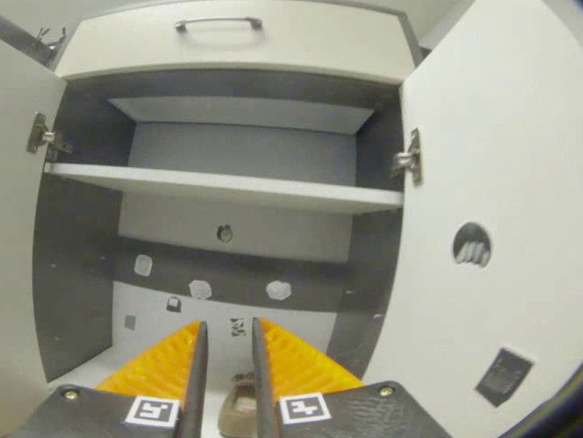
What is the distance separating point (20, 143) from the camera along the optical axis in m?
0.23

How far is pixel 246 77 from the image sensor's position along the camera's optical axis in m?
0.32

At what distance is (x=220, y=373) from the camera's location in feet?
1.82

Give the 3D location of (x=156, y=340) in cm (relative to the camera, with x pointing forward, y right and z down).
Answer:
(55.1, -29.0, 32.4)

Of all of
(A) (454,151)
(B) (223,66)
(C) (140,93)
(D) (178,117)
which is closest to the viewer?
(A) (454,151)

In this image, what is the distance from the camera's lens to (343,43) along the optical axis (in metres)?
0.30

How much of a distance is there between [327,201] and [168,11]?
1.302 ft

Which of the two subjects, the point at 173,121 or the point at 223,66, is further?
the point at 173,121

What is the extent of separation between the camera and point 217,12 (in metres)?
0.29

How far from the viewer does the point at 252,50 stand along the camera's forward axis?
291 millimetres

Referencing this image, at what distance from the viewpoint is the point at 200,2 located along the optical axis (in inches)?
11.57

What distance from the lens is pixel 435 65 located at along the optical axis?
22.2 centimetres

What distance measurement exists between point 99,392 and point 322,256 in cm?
53.6

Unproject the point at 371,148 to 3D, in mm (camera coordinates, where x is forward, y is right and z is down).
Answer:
(460, 140, -130)

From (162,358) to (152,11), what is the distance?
492 mm

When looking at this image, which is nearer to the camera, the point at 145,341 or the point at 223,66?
the point at 223,66

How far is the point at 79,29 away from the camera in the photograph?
28.0 cm

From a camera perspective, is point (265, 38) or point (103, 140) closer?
point (265, 38)

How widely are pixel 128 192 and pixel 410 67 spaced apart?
60.5 cm

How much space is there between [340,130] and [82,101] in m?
0.48

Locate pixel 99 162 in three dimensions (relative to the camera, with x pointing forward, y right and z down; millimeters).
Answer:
(434, -353, -119)

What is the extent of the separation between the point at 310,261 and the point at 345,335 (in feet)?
0.61

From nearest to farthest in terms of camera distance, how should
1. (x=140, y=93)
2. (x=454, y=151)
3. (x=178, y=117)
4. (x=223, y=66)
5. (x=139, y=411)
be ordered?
(x=139, y=411) → (x=454, y=151) → (x=223, y=66) → (x=140, y=93) → (x=178, y=117)
